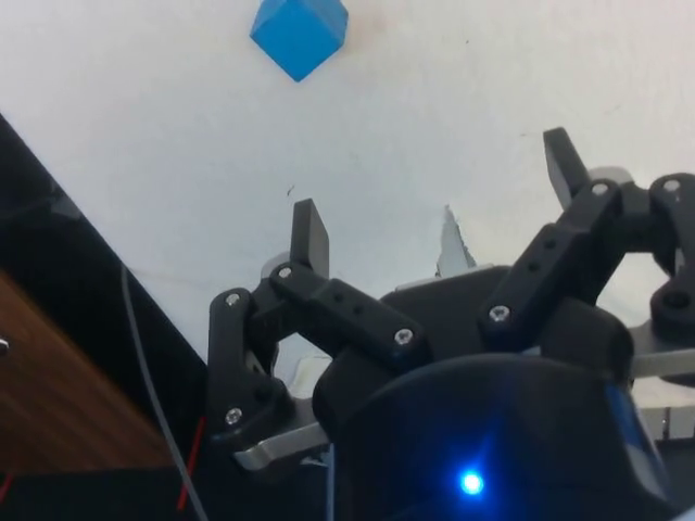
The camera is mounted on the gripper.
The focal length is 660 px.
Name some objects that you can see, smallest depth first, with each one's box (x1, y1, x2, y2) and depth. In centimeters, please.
- blue cube: [251, 0, 349, 81]; 47.7 cm
- brown wooden cabinet: [0, 274, 172, 474]; 108.0 cm

